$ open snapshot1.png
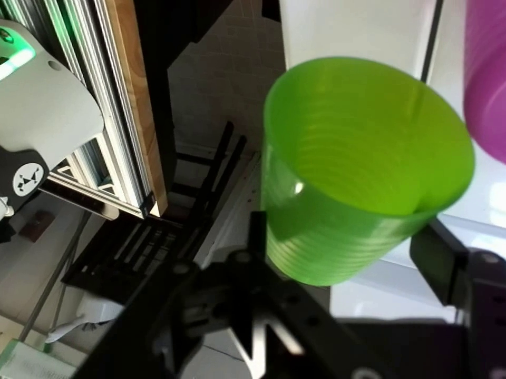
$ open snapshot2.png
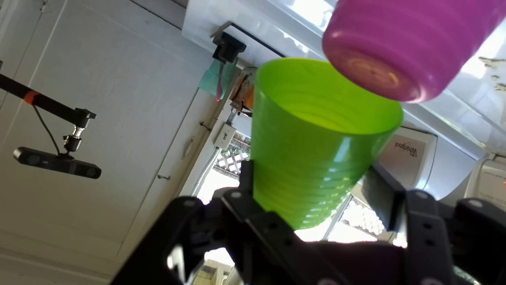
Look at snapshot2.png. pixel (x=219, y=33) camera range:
0.66 m.
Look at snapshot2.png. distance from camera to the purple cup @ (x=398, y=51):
0.11 m.
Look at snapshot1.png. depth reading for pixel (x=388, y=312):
0.47 m.
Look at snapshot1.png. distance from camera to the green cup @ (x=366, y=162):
0.18 m.
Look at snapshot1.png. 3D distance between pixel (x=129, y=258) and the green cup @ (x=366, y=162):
1.47 m.
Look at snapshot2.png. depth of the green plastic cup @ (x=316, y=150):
0.13 m.
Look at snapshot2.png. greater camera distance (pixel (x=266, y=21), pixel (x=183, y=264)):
Pixel (x=266, y=21).
